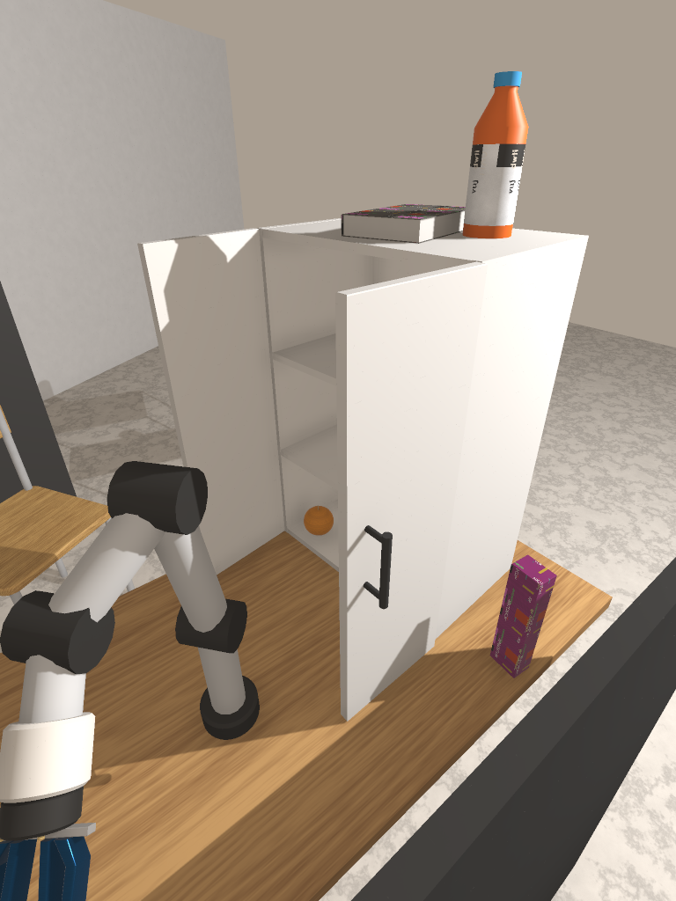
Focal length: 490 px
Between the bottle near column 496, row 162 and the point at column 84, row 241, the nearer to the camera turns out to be the bottle near column 496, row 162.
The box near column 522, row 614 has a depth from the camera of 68.8 cm.
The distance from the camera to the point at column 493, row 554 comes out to 84.8 cm.
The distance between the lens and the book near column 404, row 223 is 60.2 cm.
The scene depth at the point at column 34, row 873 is 54.9 cm.
